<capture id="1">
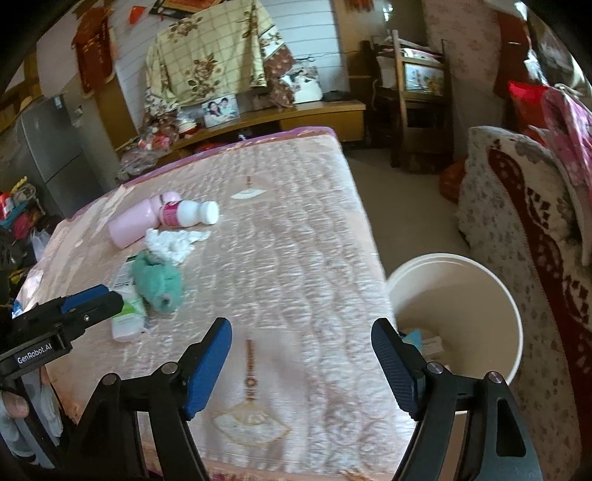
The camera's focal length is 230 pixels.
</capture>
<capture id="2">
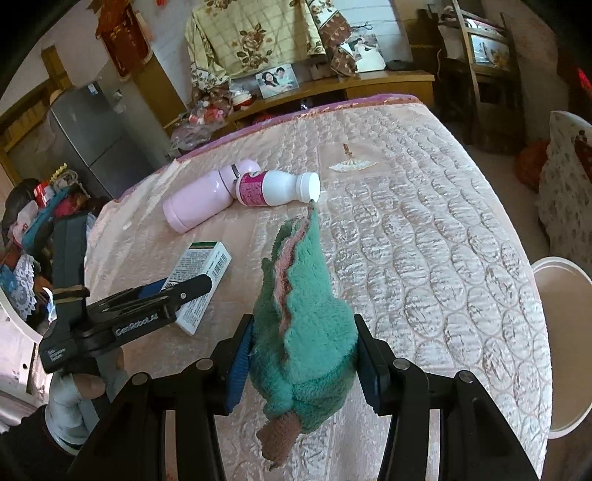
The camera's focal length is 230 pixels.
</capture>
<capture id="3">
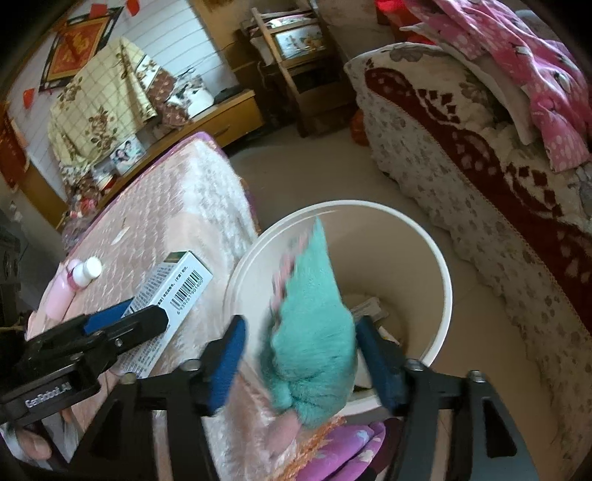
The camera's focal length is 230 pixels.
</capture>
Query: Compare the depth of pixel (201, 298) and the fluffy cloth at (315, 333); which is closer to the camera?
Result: fluffy cloth at (315, 333)
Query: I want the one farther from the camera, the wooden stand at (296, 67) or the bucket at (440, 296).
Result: wooden stand
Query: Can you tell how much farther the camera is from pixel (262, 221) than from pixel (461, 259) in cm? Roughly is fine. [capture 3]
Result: 40
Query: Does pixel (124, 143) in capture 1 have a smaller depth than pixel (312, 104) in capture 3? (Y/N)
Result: N
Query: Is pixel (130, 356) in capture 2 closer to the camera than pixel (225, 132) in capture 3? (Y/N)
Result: Y
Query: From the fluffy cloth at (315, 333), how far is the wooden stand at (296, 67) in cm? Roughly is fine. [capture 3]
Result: 137
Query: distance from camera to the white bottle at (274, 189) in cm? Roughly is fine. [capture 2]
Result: 27
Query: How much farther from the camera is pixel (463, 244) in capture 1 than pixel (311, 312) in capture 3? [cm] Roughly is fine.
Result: 68
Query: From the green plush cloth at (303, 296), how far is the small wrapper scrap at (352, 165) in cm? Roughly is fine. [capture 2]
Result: 28
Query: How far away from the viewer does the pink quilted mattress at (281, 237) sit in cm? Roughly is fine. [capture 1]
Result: 31
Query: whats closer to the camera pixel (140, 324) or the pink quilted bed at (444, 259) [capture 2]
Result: pixel (140, 324)
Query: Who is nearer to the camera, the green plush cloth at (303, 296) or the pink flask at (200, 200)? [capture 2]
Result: green plush cloth
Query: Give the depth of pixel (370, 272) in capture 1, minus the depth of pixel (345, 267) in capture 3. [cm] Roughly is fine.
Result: -16
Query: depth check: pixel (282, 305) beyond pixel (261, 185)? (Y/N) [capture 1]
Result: N
